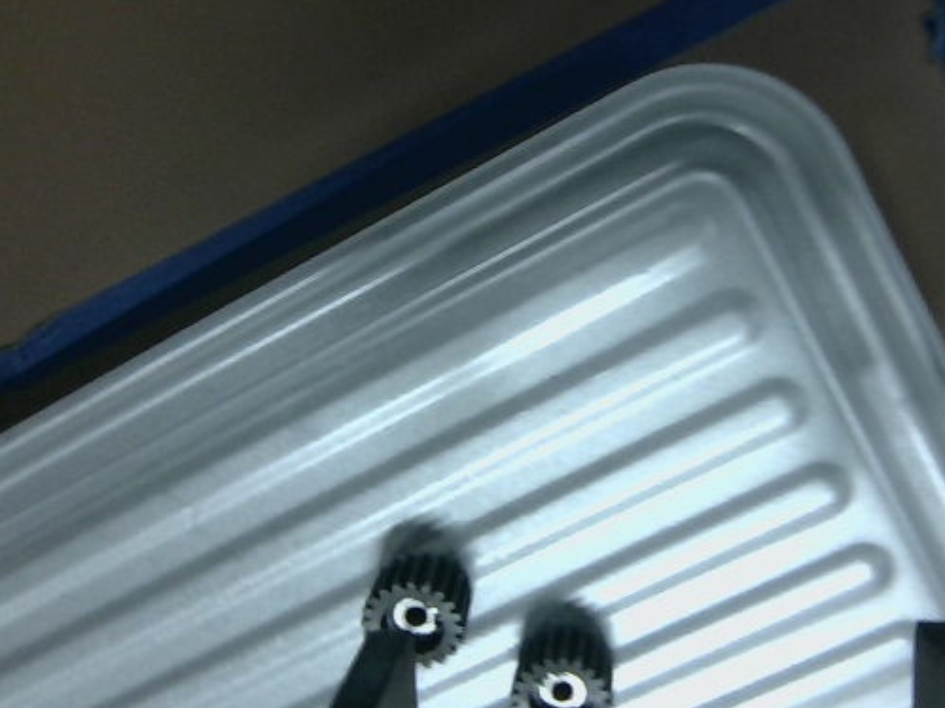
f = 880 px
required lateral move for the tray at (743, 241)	right
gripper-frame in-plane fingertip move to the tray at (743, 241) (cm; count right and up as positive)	[2, 8]
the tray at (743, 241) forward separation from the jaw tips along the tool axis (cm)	2
